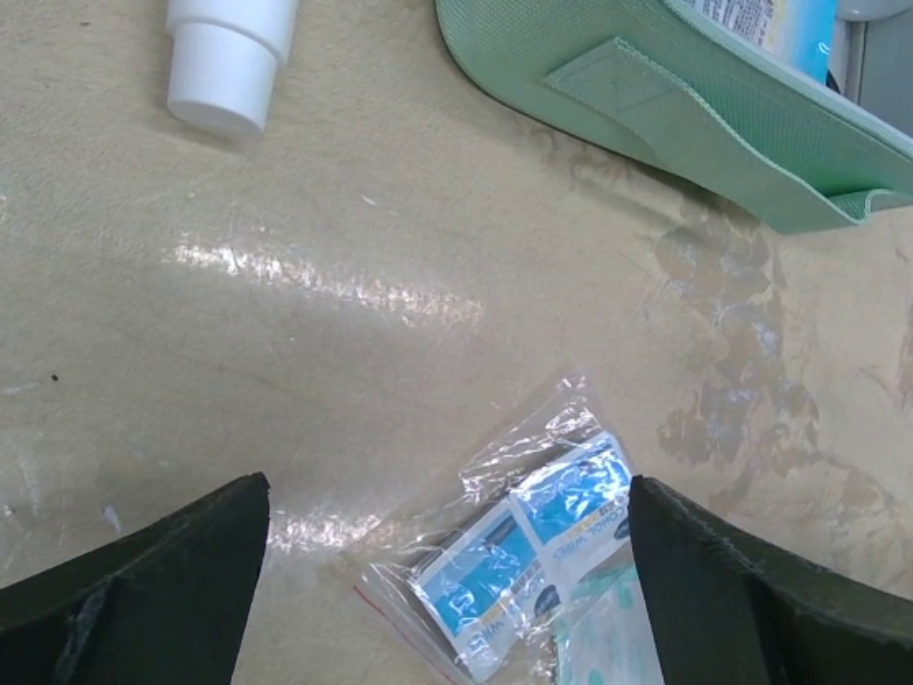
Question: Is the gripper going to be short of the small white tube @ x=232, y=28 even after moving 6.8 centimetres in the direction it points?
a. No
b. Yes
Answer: b

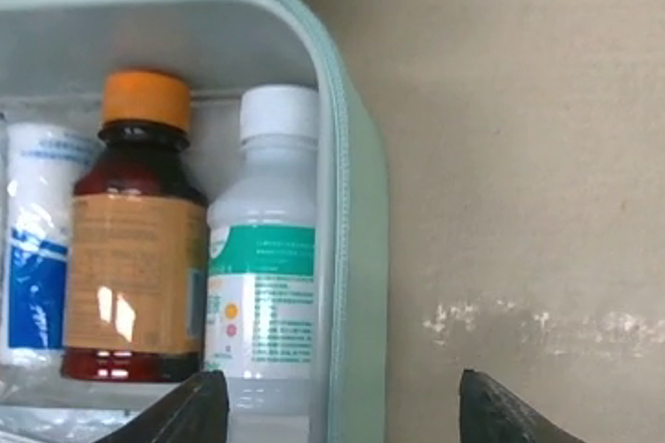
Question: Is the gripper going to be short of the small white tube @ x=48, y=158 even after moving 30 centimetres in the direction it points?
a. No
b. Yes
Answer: a

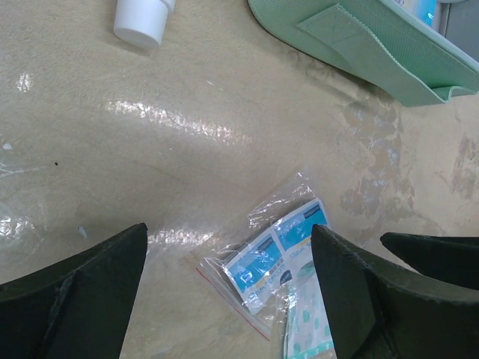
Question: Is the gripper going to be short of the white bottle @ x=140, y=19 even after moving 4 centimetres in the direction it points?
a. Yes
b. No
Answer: a

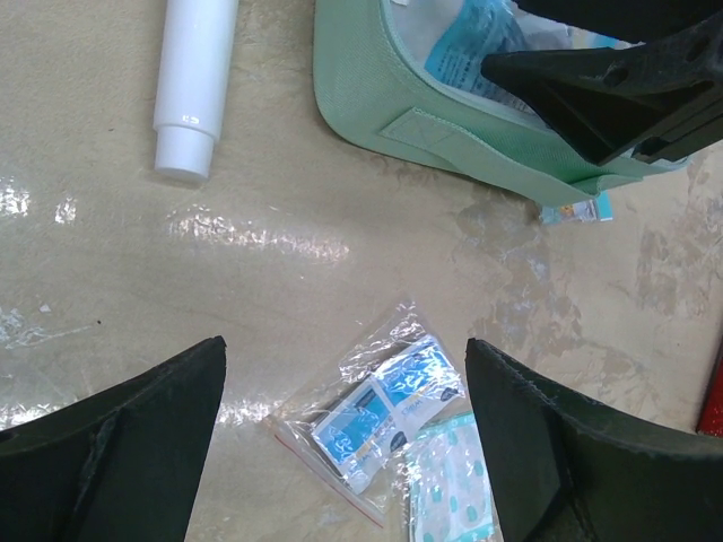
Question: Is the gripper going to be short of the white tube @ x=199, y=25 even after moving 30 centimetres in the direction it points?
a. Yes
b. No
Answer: b

